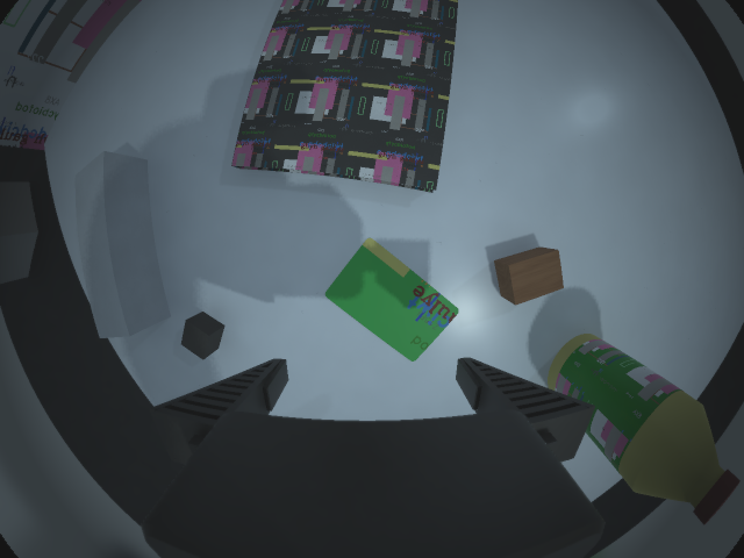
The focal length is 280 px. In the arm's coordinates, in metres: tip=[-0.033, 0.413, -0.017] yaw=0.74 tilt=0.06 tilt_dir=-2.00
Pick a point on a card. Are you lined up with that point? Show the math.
Card: at (391, 300)
Where the gripper would land: (377, 326)
Offset right in the picture ≈ 0.011 m
Offset up in the picture ≈ 0.020 m
Picture right, in the arm's axes = (cos(yaw), sin(yaw)) = (cos(0.74), sin(0.74)) = (0.738, 0.674)
Picture up, in the arm's axes = (-sin(yaw), cos(yaw)) = (-0.674, 0.738)
Move = offset right · picture right + offset up · picture up = 0.011 · (0.738, 0.674) + 0.020 · (-0.674, 0.738) = (-0.005, 0.022) m
Goal = tip + move = (-0.033, 0.413) + (-0.005, 0.022) = (-0.038, 0.435) m
Length of the move = √((-0.005)² + 0.022²) = 0.023 m
Lined up (within 0.02 m)? 0.023 ≥ 0.02, so no
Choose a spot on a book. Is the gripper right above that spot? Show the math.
Book: at (352, 91)
Where the gripper would land: (377, 326)
Offset right in the picture ≈ -0.015 m
Offset up in the picture ≈ 0.168 m
Picture right, in the arm's axes = (cos(yaw), sin(yaw)) = (cos(0.74), sin(0.74)) = (0.738, 0.674)
Picture up, in the arm's axes = (-sin(yaw), cos(yaw)) = (-0.674, 0.738)
Move = offset right · picture right + offset up · picture up = -0.015 · (0.738, 0.674) + 0.168 · (-0.674, 0.738) = (-0.124, 0.114) m
Goal = tip + move = (-0.033, 0.413) + (-0.124, 0.114) = (-0.157, 0.527) m
Length of the move = √((-0.124)² + 0.114²) = 0.168 m
Lined up (within 0.02 m)? 0.168 ≥ 0.02, so no
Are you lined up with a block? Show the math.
Block: at (529, 274)
Where the gripper would land: (377, 326)
Offset right in the picture ≈ 0.103 m
Offset up in the picture ≈ 0.043 m
Picture right, in the arm's axes = (cos(yaw), sin(yaw)) = (cos(0.74), sin(0.74)) = (0.738, 0.674)
Picture up, in the arm's axes = (-sin(yaw), cos(yaw)) = (-0.674, 0.738)
Move = offset right · picture right + offset up · picture up = 0.103 · (0.738, 0.674) + 0.043 · (-0.674, 0.738) = (0.047, 0.101) m
Goal = tip + move = (-0.033, 0.413) + (0.047, 0.101) = (0.014, 0.514) m
Length of the move = √(0.047² + 0.101²) = 0.111 m
Lined up (within 0.02 m)? 0.111 ≥ 0.02, so no
